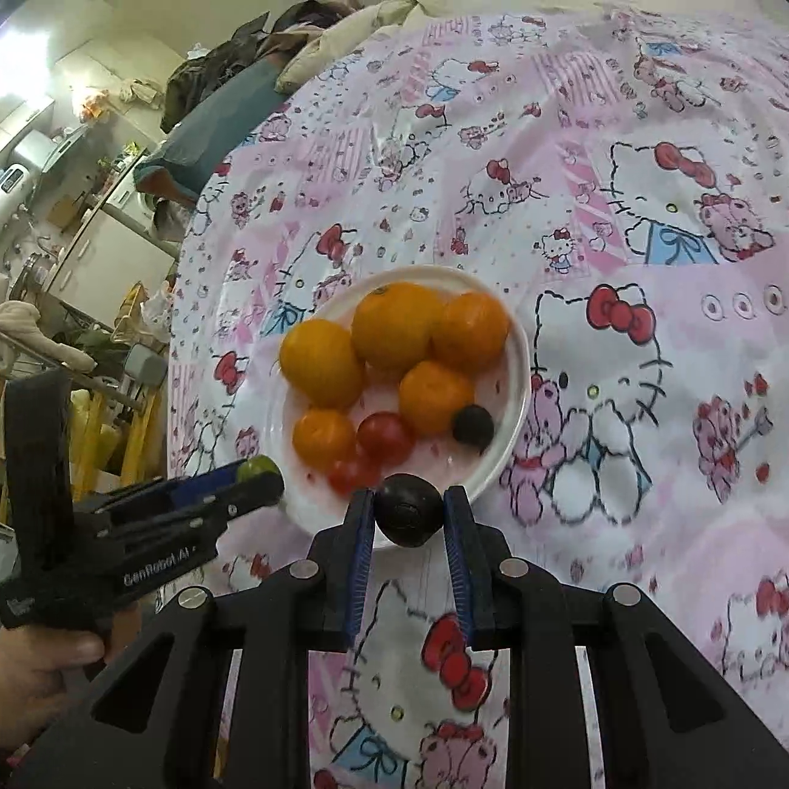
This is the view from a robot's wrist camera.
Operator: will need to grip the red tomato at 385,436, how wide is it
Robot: 3.5 cm
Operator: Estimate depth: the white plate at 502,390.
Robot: 20.8 cm
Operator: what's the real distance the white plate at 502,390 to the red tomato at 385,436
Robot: 7.3 cm
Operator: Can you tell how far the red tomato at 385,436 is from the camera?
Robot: 22.0 cm
